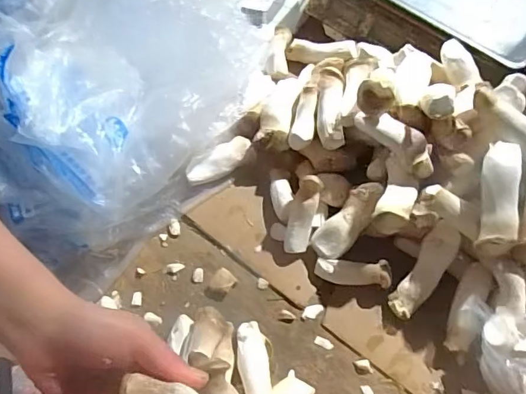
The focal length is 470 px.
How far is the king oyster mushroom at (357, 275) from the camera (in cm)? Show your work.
Edges: (313, 271), (391, 275)
Physical size: about 9.1 cm
Size in the image = sqrt((391 - 313)^2 + (275 - 271)^2) = 78 px
Distance = focal length * physical size / size in the image = 470 * 9.1 / 78 = 54.8 cm
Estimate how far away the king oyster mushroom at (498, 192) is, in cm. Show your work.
Edges: (503, 142), (495, 257)
Physical size: about 11.9 cm
Size in the image = sqrt((503 - 495)^2 + (257 - 142)^2) = 115 px
Distance = focal length * physical size / size in the image = 470 * 11.9 / 115 = 48.6 cm
